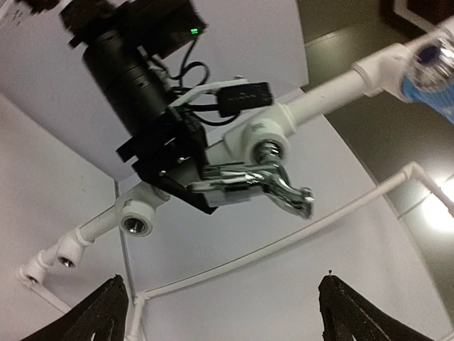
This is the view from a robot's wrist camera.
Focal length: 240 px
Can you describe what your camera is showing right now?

A tilted view shows a frame of white pipes with open fittings against white panels, with a black device and a shiny metal part mounted on one pipe.

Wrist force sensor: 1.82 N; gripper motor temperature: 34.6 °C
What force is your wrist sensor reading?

My wrist force sensor reads 1.82 N.

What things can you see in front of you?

White pipes, pipe fittings, a black device, cables, a shiny metal part, white panels

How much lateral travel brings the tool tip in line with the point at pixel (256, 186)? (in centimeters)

right: 2.1 centimetres

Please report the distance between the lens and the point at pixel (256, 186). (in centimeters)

around 16.1 centimetres

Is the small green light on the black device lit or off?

Lit

